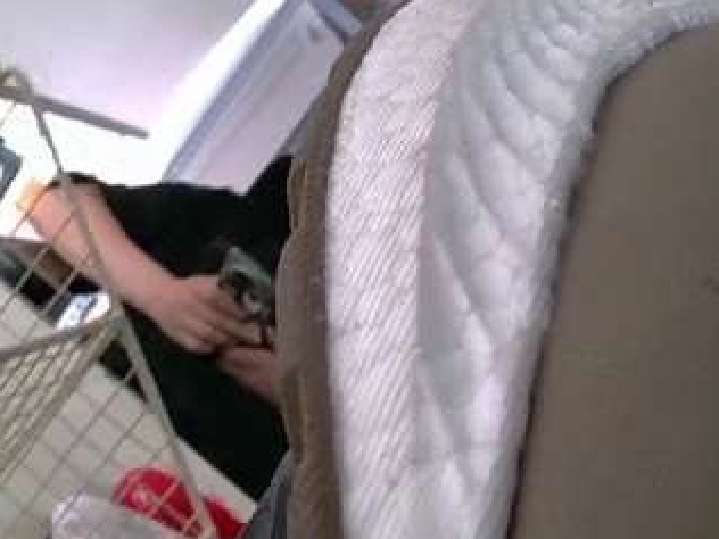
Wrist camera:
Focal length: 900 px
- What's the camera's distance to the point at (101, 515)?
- 19.8 in
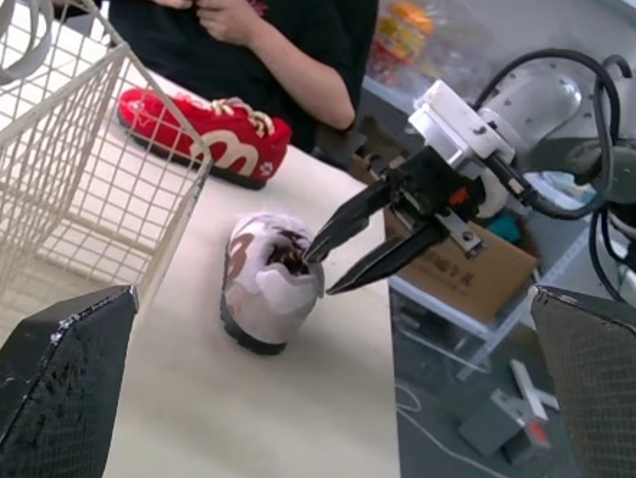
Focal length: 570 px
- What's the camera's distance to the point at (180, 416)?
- 11.9 in
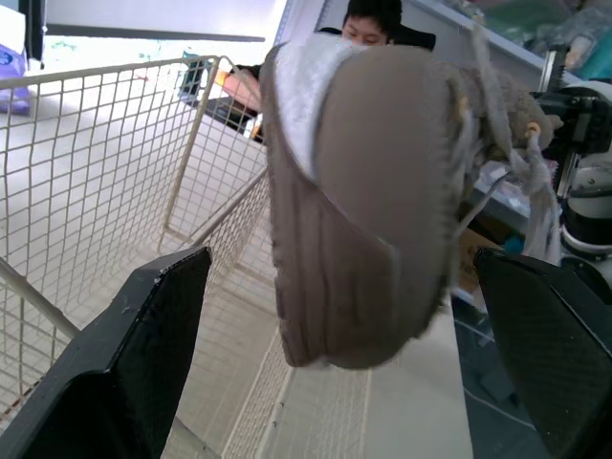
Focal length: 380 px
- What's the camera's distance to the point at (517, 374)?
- 3.2 in
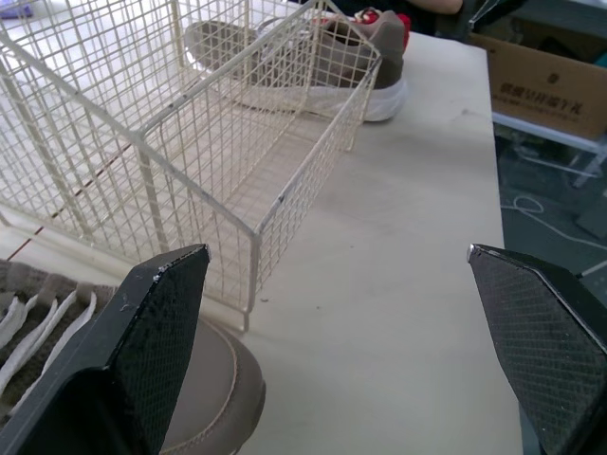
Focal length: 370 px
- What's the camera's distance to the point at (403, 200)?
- 14.7 in
